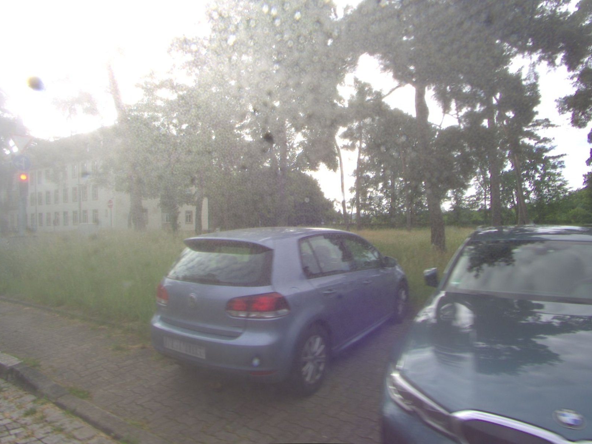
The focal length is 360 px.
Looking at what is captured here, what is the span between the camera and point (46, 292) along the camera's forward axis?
22.8ft

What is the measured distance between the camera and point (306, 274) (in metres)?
3.46

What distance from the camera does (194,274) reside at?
3537 mm

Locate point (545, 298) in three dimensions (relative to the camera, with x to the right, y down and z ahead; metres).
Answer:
(2.86, 0.84, 4.04)

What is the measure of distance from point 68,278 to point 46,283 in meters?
0.53

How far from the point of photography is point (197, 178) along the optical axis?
31.5 m

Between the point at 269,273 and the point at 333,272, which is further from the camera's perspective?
the point at 333,272

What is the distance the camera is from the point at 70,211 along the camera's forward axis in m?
59.2

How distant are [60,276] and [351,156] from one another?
5077 cm

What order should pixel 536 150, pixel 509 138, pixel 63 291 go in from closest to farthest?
pixel 63 291, pixel 509 138, pixel 536 150

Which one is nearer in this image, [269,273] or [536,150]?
[269,273]

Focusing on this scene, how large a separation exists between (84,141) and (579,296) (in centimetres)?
2131

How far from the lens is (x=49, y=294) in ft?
22.3

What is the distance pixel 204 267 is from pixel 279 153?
68.6ft

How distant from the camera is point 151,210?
184 ft

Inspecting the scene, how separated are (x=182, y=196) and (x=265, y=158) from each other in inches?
351

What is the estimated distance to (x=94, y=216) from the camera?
55205 mm

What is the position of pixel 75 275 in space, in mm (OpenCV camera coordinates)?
(-4225, 982, 7125)

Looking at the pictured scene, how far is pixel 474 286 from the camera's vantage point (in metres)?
3.76

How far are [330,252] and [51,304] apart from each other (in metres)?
5.48

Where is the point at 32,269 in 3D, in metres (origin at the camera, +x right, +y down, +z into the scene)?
(-5.85, 1.01, 8.30)

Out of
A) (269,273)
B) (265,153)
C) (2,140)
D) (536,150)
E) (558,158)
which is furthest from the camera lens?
(536,150)

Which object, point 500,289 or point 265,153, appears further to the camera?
point 265,153
